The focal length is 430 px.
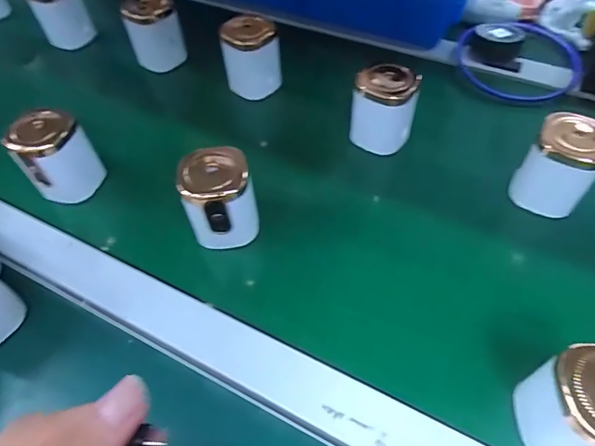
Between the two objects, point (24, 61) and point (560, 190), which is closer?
point (560, 190)

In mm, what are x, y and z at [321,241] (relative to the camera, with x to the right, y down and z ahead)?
(28, 21, 488)

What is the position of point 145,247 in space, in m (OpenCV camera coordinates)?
(-0.176, 0.029, 0.499)

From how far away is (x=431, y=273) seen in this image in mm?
491

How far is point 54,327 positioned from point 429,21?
1.751ft

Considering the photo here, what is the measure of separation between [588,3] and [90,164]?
61.2 cm

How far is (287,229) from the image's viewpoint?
0.48m

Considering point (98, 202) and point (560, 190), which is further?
point (98, 202)

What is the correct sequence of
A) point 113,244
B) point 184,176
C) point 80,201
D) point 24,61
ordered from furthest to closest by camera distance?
1. point 24,61
2. point 113,244
3. point 80,201
4. point 184,176

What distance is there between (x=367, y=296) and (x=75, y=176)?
1.060ft

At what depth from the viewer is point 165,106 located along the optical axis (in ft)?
2.03

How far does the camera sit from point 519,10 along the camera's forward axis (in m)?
0.55

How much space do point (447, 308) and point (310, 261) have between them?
0.16 meters

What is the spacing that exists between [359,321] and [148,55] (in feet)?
1.33

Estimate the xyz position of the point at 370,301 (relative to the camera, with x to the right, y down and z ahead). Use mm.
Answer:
(81, 87, 481)

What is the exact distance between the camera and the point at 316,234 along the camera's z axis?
1.606 feet

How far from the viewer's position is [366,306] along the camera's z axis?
1.572 feet

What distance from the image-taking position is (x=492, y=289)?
47.8cm

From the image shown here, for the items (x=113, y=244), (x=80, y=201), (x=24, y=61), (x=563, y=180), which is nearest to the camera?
(x=563, y=180)

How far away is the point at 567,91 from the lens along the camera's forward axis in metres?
0.48

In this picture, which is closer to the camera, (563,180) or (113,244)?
(563,180)

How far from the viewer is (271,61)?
491 mm

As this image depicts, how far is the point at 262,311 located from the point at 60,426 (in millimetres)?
279
